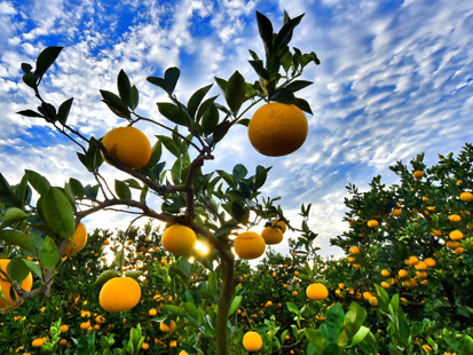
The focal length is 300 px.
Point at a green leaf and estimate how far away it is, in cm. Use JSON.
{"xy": [58, 213], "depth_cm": 37.3}
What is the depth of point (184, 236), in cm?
50.1
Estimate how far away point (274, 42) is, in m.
0.412
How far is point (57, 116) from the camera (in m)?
0.425
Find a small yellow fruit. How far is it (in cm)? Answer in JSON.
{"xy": [277, 129], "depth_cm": 38.3}
